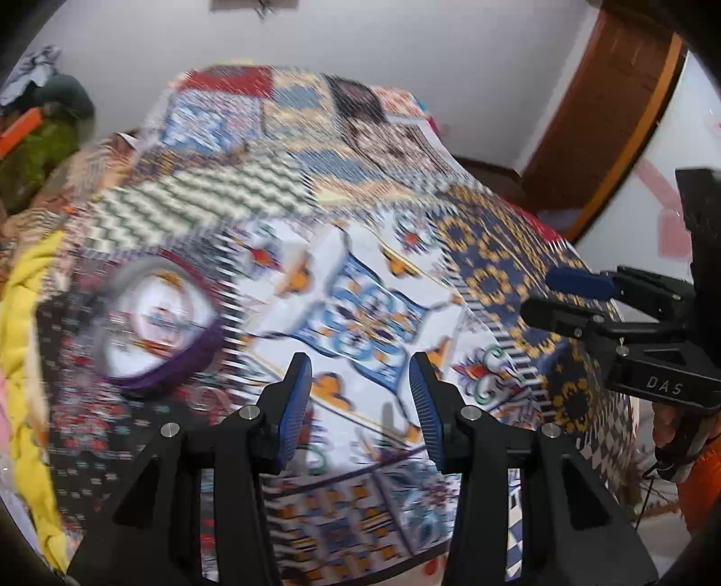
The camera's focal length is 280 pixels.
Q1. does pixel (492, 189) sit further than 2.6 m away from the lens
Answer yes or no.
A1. No.

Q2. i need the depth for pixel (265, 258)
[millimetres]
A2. About 209 mm.

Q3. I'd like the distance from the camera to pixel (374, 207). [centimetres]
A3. About 25.9 cm.

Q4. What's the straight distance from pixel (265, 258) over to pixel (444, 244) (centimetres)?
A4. About 16.9 cm.

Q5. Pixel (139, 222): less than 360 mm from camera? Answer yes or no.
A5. Yes.

